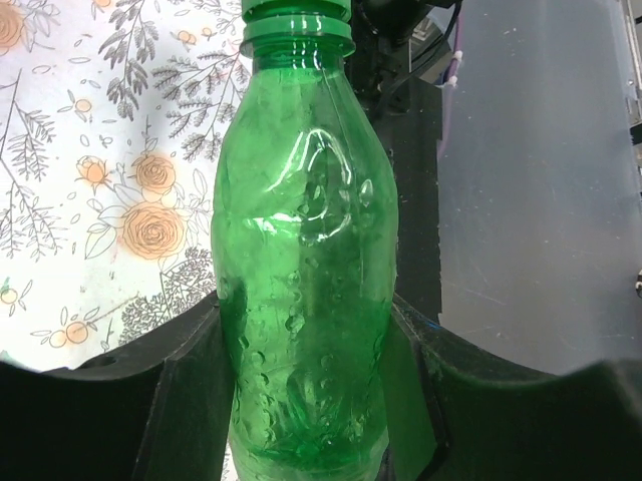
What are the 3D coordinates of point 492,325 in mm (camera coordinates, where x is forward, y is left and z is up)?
(380, -174, -79)

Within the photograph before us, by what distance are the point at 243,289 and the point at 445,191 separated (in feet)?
1.099

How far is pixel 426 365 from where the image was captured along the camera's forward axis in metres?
0.079

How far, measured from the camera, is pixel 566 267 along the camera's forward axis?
17.78 inches

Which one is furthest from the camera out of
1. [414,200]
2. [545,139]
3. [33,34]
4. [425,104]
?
[545,139]

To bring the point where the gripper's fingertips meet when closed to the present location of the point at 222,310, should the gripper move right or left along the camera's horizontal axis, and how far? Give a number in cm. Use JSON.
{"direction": "left", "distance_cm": 2.5}

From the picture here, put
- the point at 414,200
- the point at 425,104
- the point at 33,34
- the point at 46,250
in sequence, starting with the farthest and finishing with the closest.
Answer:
1. the point at 425,104
2. the point at 414,200
3. the point at 33,34
4. the point at 46,250

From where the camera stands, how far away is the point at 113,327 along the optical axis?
0.244 meters

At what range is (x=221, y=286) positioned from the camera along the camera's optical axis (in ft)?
0.360

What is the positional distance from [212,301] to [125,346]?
3.6 centimetres

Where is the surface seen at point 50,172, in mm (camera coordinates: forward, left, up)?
(248, 167, 45)

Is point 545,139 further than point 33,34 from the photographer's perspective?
Yes

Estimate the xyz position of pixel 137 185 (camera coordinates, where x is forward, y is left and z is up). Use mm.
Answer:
(269, 120, 40)

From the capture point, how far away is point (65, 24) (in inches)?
10.73

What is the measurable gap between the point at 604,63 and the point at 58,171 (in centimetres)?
75.1

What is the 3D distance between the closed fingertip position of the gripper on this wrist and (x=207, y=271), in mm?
146

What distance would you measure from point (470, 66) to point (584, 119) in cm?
21.3

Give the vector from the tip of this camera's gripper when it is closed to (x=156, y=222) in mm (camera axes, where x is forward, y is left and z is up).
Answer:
(119, 106, 33)

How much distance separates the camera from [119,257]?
254mm

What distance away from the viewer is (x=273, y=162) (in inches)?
3.78

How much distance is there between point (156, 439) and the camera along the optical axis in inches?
2.72

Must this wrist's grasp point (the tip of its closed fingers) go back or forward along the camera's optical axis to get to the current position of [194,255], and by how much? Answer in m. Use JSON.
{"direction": "forward", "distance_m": 0.125}

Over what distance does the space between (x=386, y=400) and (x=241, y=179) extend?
7.9 cm

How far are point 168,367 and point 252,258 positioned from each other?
1.33 inches

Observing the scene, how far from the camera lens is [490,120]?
45.1 cm

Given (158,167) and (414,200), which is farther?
(414,200)

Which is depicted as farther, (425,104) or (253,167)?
(425,104)
